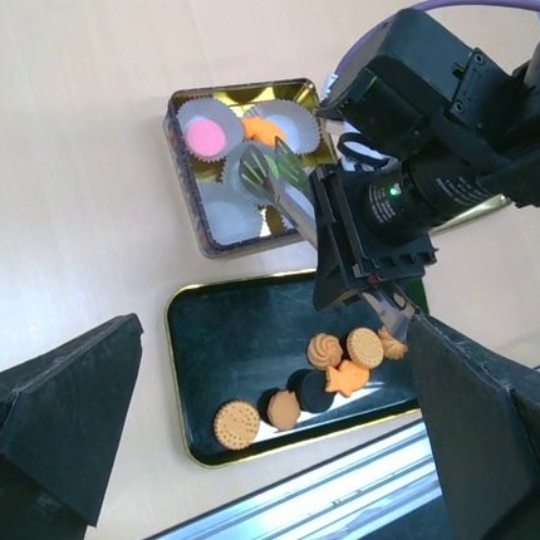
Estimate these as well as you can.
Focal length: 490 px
Suppose a hand presses on the camera-view right side of the orange cookie at (x=237, y=417) and shoves it sideways; will the orange cookie at (x=237, y=417) go toward the gripper or away from the gripper?
Answer: away from the gripper
Which of the pink cookie at (x=205, y=137) or the orange cookie at (x=237, y=417) has the larger y coordinate if y increases downward in the image?
Answer: the orange cookie
